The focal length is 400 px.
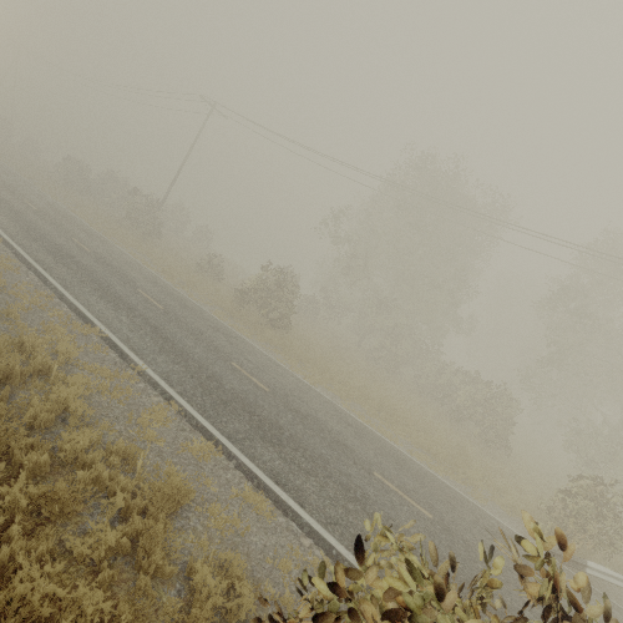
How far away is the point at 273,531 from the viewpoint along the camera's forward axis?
743 centimetres

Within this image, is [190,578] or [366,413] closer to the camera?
[190,578]

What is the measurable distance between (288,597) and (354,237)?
78.0 feet

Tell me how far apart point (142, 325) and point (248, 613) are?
31.1 feet

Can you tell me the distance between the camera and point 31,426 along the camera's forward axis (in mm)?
6963

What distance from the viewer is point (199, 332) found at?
1533 cm

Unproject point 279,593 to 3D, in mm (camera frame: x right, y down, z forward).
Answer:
(-467, 4204, 6231)

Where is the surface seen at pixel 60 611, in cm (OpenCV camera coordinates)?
(-282, 336, 476)

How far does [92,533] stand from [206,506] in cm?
210

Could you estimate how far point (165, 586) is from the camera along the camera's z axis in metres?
5.46

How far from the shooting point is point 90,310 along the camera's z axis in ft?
40.5

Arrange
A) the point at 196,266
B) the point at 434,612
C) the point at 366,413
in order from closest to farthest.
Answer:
the point at 434,612 → the point at 366,413 → the point at 196,266

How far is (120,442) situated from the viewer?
7239 mm

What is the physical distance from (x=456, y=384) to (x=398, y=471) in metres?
13.3

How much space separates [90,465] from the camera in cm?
656

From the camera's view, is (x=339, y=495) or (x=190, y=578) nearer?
(x=190, y=578)

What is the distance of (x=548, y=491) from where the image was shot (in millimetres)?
18989

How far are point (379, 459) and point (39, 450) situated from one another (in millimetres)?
8862

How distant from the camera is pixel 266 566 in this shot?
6594 millimetres

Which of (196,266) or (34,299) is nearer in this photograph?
(34,299)

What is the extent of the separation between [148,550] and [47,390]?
395 cm

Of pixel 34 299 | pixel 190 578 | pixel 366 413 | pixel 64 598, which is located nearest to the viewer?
pixel 64 598

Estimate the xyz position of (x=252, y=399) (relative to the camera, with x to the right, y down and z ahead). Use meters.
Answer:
(-1.71, 2.53, 11.80)
